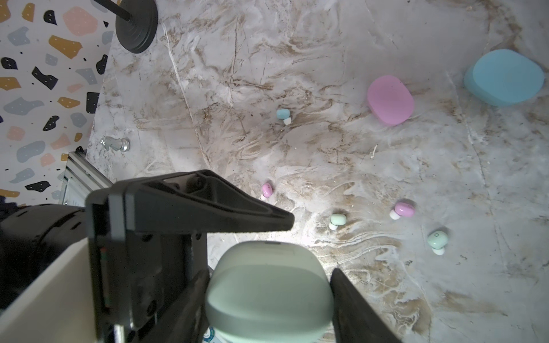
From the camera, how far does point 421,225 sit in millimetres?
249

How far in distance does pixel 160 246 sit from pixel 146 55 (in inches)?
18.13

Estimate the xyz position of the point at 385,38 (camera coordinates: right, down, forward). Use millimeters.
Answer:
(154, -164, 256)

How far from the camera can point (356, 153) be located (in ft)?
0.898

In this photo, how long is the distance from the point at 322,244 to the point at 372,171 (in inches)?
4.91

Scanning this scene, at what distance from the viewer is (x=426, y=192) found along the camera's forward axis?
0.806ft

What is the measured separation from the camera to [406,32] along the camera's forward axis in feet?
0.812

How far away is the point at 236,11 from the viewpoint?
33.4cm

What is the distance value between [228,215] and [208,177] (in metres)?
0.048

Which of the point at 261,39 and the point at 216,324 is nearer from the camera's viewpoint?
the point at 216,324

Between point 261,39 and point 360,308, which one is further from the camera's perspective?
point 261,39

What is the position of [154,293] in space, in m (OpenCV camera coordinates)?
(-0.065, 0.066, 0.108)

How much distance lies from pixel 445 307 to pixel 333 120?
0.883 feet

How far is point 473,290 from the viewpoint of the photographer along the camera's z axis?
0.232 meters

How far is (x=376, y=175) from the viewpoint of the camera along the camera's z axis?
26.6 centimetres

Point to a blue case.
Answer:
[505, 77]

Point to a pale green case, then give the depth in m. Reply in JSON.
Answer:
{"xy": [267, 306], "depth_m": 0.083}

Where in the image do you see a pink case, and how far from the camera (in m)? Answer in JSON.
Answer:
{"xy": [389, 99], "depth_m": 0.236}

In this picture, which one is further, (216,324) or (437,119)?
(437,119)

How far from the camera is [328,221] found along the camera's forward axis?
29.1 centimetres
